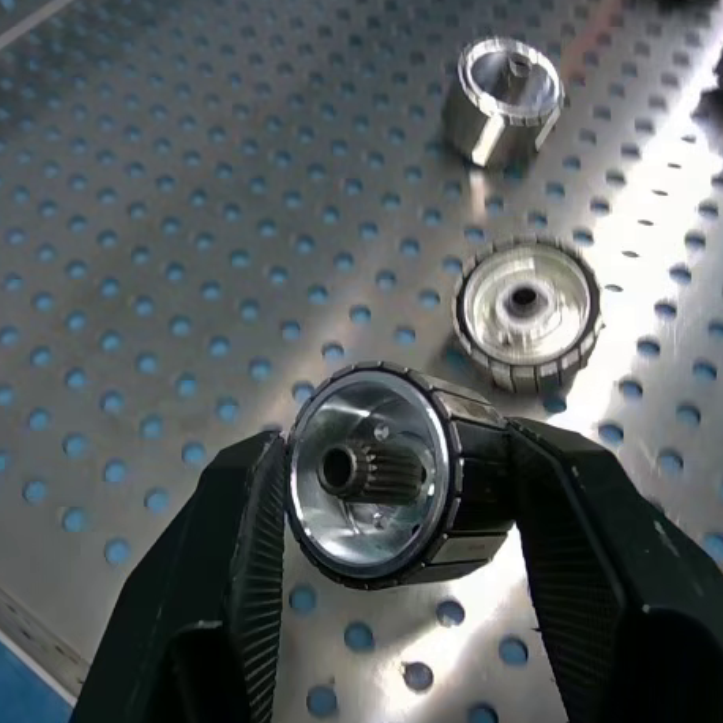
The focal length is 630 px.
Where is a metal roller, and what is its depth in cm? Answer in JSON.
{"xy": [507, 95], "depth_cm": 22.2}
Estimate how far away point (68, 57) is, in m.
0.275
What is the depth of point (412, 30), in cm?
28.5
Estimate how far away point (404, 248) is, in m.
0.210
